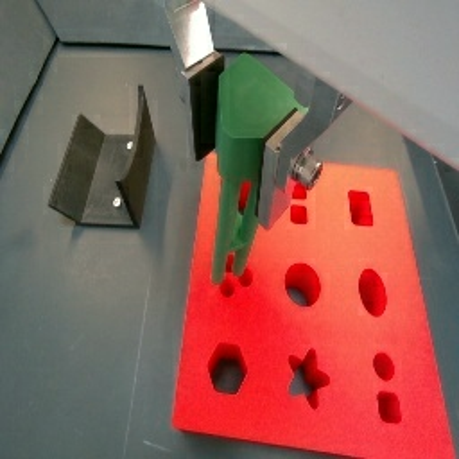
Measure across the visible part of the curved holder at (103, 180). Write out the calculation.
Actual size ~ 10.8 cm
Edge pixels: (69, 148), (149, 162)
Apparent size = sqrt((149 - 69)**2 + (162 - 148)**2) = 81 px
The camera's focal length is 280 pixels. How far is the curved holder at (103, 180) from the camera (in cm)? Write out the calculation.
Distance = focal length * actual size / apparent size = 280 * 10.8 / 81 = 37.3 cm
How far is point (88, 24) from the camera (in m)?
0.51
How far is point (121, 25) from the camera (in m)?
0.51
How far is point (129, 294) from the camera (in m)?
0.33
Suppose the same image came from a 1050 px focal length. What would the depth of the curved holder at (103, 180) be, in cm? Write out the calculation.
Distance = focal length * actual size / apparent size = 1050 * 10.8 / 81 = 140.0 cm
